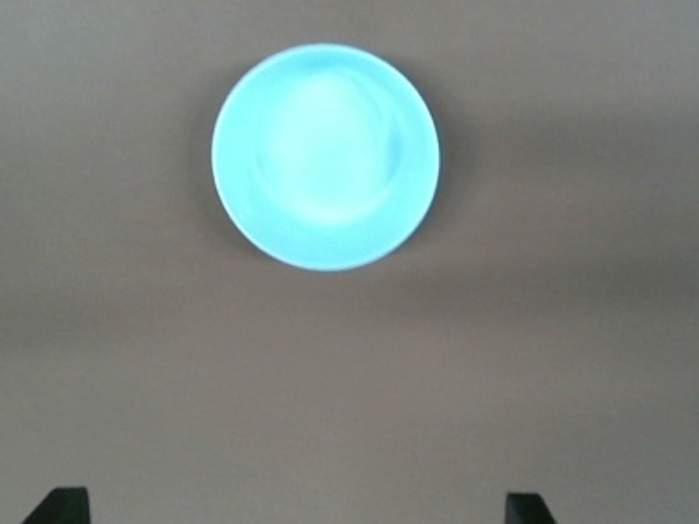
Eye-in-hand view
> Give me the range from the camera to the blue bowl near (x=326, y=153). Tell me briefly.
It's about 40.7 centimetres away.
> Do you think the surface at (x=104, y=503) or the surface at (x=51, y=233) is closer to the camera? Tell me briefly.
The surface at (x=51, y=233).
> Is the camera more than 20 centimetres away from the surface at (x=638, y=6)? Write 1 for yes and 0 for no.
1
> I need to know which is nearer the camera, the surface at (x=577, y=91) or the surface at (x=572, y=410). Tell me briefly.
Looks like the surface at (x=577, y=91).
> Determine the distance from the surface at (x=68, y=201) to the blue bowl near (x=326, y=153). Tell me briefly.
Estimated: 15.8 centimetres.
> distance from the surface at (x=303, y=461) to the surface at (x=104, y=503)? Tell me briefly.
roughly 14.3 centimetres
